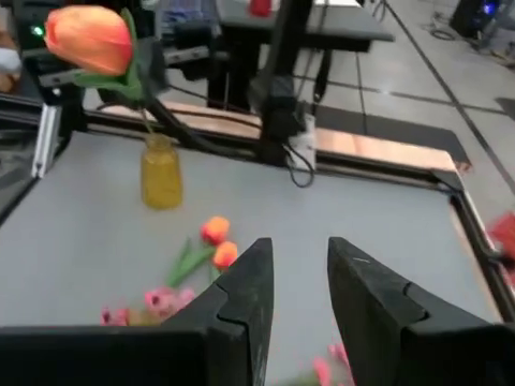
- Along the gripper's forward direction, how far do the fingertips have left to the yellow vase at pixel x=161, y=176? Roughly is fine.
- Something like 0.40 metres.
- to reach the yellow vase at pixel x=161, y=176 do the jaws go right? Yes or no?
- No
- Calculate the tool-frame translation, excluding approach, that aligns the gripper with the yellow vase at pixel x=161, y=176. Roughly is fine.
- You'd move 0.17 metres to the left and 0.10 metres down.
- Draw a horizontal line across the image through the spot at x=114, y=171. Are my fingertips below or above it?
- The fingertips appear below the spot at x=114, y=171 in the image.
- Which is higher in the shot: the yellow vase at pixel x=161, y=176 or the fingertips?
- In the shot, the yellow vase at pixel x=161, y=176 appears higher than the fingertips.
